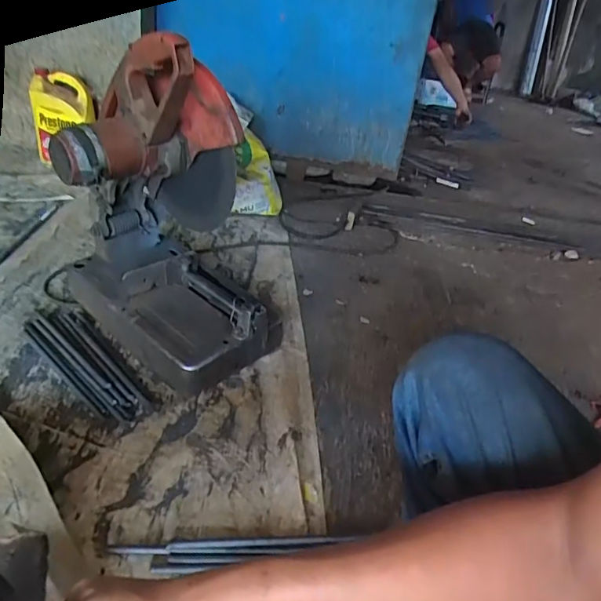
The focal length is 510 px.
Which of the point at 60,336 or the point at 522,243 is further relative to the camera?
the point at 522,243

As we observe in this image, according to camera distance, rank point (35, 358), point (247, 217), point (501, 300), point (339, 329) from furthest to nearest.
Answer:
point (247, 217)
point (501, 300)
point (339, 329)
point (35, 358)

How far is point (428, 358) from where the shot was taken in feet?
1.40

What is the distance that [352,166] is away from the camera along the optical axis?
2.00 meters

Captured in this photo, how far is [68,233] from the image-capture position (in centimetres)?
136.5

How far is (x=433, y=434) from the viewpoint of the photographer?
400 mm

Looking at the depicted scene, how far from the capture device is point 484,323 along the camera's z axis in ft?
4.02

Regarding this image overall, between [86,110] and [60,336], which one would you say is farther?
[86,110]

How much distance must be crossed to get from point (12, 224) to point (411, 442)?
1.33m

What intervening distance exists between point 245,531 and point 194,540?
7.8 centimetres

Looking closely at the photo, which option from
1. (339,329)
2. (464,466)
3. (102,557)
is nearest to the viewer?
(464,466)

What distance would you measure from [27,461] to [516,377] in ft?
2.13

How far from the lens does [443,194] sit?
6.755 ft

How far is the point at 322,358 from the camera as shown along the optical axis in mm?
1100

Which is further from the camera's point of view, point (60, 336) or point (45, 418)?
point (60, 336)

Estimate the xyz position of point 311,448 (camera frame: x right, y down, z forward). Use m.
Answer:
(0.020, 0.254, 0.875)

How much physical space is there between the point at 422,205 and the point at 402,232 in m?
0.27

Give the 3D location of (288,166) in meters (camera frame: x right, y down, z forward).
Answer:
(-0.050, -0.546, 2.074)

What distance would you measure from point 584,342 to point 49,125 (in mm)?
1730

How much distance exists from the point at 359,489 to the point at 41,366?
24.96 inches

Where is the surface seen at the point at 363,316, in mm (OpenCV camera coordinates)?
(150, 38, 1211)

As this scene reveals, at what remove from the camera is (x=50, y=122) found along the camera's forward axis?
1.70 m

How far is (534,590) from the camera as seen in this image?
0.29 m
